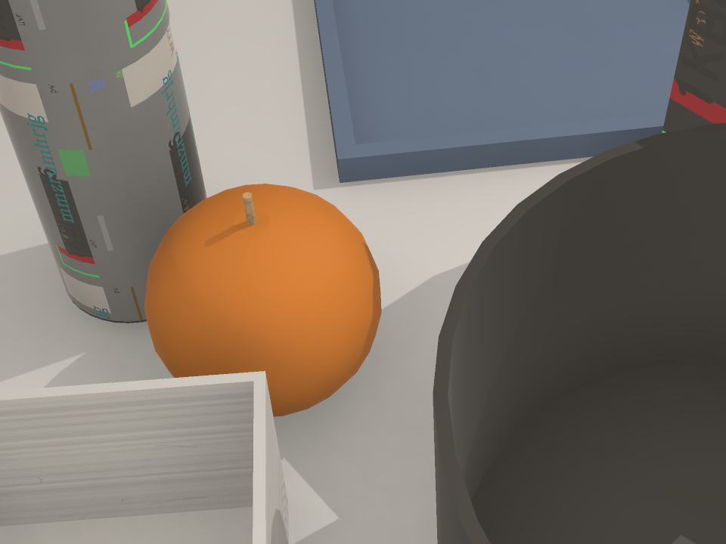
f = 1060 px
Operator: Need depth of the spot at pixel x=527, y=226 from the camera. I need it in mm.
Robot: 250
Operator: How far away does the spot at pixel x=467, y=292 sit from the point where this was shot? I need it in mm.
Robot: 229
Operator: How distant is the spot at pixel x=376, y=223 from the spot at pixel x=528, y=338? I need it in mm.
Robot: 110
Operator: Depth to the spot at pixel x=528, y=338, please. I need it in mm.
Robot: 283
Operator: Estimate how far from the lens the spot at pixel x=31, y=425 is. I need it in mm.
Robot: 265
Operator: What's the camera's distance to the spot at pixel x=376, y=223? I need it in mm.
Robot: 380
